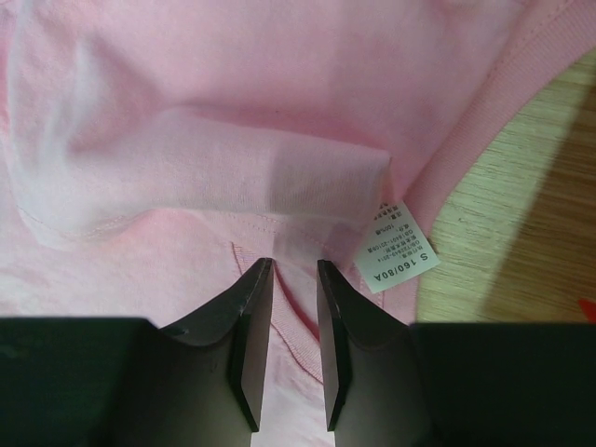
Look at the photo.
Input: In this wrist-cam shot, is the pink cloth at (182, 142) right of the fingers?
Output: No.
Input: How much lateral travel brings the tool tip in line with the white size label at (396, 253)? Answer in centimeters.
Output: Right: 4.2 centimeters.
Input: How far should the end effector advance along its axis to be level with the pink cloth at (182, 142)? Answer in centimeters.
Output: 1.3 centimeters.
